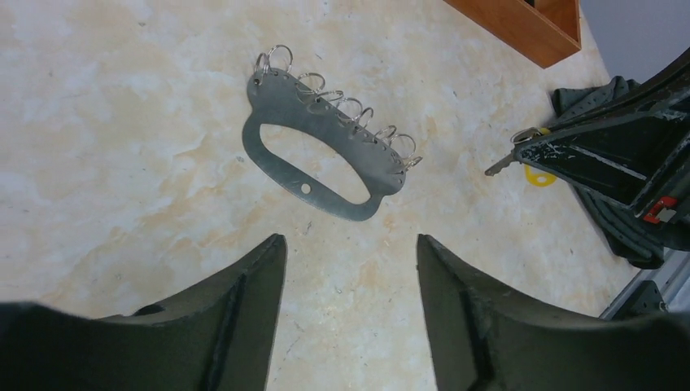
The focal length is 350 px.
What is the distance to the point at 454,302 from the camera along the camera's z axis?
9.0cm

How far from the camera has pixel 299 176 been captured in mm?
266

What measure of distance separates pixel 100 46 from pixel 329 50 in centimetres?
16.6

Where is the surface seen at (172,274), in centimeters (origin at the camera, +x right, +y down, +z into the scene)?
(-10.9, 4.8, 21.2)

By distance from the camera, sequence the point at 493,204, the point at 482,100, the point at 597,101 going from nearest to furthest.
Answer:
the point at 493,204
the point at 482,100
the point at 597,101

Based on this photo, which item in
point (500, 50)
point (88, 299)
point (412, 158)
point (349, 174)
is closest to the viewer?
point (88, 299)

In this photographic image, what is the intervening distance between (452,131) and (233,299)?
1.042 feet

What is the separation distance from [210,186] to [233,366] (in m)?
0.168

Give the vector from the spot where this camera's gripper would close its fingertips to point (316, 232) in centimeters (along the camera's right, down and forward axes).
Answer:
(-2.5, 0.8, 11.5)

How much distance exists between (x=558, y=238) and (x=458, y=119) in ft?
0.621

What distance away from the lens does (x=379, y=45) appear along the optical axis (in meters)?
0.334

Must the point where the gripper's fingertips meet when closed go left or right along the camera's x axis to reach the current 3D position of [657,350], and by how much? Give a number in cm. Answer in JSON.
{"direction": "right", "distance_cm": 3.0}

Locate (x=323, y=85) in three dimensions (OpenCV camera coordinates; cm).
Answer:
(-2.3, -9.1, 29.0)

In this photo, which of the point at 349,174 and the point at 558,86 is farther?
the point at 558,86

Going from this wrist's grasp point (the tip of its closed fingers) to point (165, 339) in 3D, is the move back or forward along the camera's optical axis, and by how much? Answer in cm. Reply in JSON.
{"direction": "back", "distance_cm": 9.4}

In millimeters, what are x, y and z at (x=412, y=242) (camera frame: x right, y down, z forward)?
(54, 41, 306)

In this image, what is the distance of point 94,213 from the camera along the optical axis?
0.656 ft

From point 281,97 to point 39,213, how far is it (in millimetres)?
166

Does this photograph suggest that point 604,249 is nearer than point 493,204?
No

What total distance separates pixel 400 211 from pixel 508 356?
248 mm

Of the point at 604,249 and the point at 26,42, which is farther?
the point at 604,249

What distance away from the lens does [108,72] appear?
0.715 ft

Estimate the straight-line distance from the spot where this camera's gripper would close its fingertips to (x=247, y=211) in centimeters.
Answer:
11.7

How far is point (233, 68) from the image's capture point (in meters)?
0.258

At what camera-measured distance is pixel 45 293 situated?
183mm

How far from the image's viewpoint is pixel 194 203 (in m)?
0.227

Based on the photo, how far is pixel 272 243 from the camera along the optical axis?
0.131m
